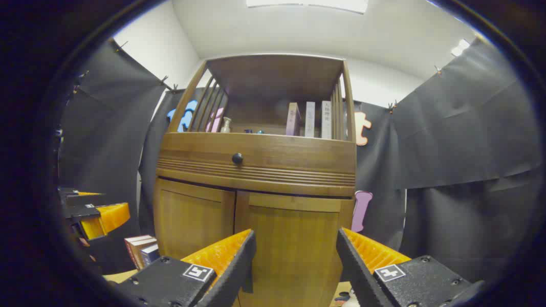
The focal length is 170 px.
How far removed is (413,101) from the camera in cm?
80.7

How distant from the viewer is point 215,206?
14.20 inches

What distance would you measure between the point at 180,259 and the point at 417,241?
1.077 meters

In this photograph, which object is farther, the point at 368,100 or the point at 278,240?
the point at 368,100

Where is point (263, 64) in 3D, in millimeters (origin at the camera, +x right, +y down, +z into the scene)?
(-59, -461, 646)

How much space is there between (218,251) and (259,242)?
0.275 metres

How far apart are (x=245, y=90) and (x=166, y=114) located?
830mm

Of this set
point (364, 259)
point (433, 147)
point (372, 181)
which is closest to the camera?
point (364, 259)

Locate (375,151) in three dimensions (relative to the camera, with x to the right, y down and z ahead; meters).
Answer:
(0.689, -0.031, 0.953)

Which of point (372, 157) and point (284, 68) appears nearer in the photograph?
point (284, 68)

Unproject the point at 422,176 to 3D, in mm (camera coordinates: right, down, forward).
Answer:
(772, 118, 581)

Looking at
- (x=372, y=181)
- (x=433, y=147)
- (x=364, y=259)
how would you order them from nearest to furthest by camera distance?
(x=364, y=259), (x=433, y=147), (x=372, y=181)

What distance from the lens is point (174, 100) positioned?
120.5cm

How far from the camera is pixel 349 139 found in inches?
15.96

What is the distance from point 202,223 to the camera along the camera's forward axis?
1.155ft

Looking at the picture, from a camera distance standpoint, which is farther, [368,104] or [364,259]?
[368,104]

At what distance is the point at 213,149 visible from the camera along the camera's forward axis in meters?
0.406

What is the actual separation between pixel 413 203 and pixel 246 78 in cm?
122.3

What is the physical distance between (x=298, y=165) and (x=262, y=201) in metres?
0.122

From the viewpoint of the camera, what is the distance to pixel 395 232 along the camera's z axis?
698mm

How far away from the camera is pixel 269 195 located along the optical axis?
350 mm

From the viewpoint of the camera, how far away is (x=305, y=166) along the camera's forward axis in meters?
0.361

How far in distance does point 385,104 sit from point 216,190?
1.516 m
